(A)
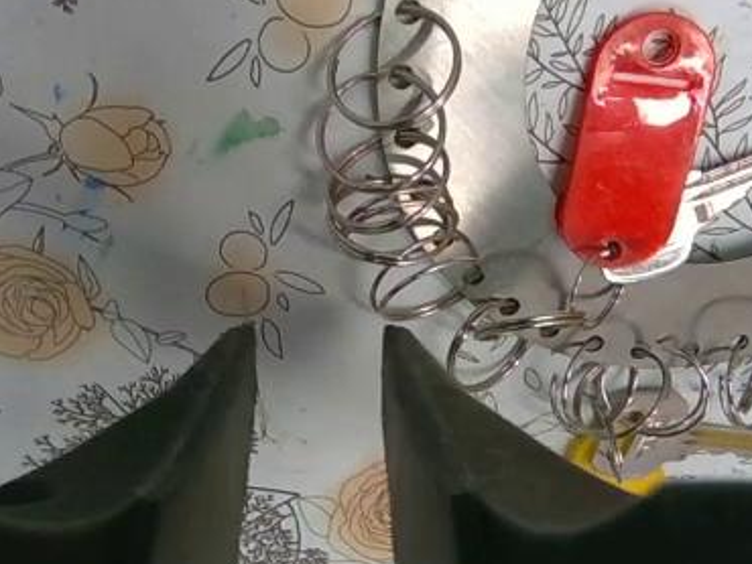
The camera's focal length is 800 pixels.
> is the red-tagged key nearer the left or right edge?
Right.
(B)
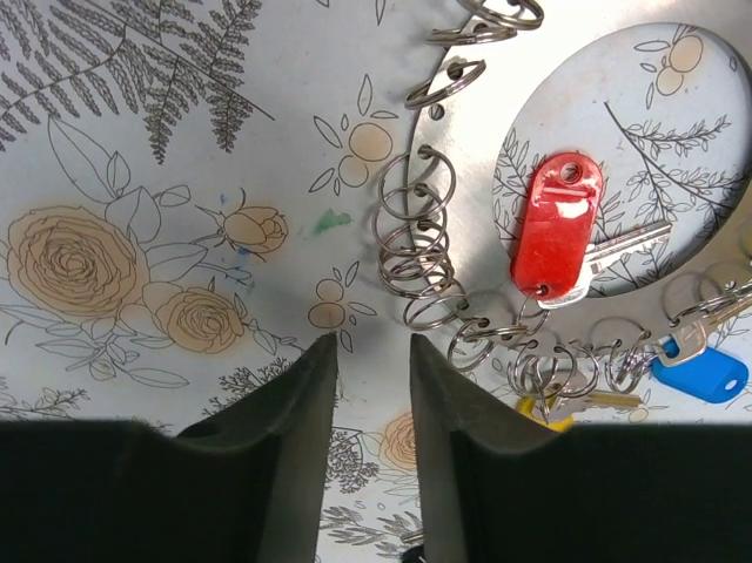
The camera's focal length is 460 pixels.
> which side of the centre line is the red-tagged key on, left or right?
Right.
